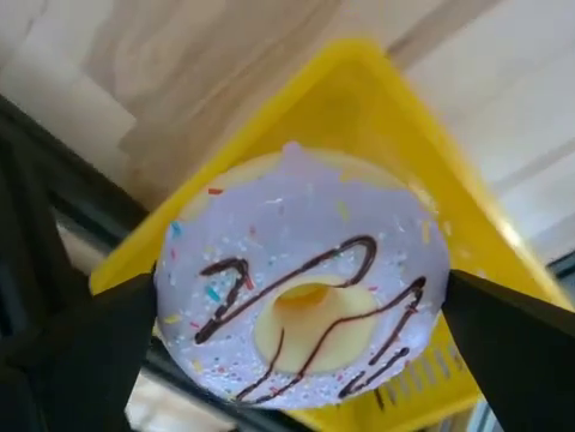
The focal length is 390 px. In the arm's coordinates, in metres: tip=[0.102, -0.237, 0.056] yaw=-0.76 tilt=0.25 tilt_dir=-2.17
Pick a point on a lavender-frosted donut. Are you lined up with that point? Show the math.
Lavender-frosted donut: at (307, 226)
Going straight down, the gripper lands at: (304, 287)
Offset right in the image: about -0.002 m
Offset up in the image: about 0.027 m
Image right, in the arm's axes = (cos(yaw), sin(yaw)) = (cos(-0.76), sin(-0.76)) = (0.725, -0.689)
Image up, in the arm's axes = (-sin(yaw), cos(yaw)) = (0.689, 0.725)
Move = offset right * image right + offset up * image up = -0.002 * (0.725, -0.689) + 0.027 * (0.689, 0.725) = (0.017, 0.021) m
Goal = tip + move = (0.102, -0.237) + (0.017, 0.021) = (0.119, -0.216) m
Distance to move = sqrt(0.017^2 + 0.021^2) = 0.027 m
Lined up (within 0.02 m)? 0.027 >= 0.02, so no
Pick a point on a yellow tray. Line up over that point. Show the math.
Yellow tray: at (346, 108)
Going straight down, the gripper lands at: (304, 287)
Offset right in the image: about 0.021 m
Offset up in the image: about 0.030 m
Image right, in the arm's axes = (cos(yaw), sin(yaw)) = (cos(-0.76), sin(-0.76)) = (0.725, -0.689)
Image up, in the arm's axes = (-sin(yaw), cos(yaw)) = (0.689, 0.725)
Move = offset right * image right + offset up * image up = 0.021 * (0.725, -0.689) + 0.030 * (0.689, 0.725) = (0.036, 0.007) m
Goal = tip + move = (0.102, -0.237) + (0.036, 0.007) = (0.138, -0.230) m
Distance to move = sqrt(0.036^2 + 0.007^2) = 0.037 m
Lined up already (within 0.02 m)? 0.037 >= 0.02, so no
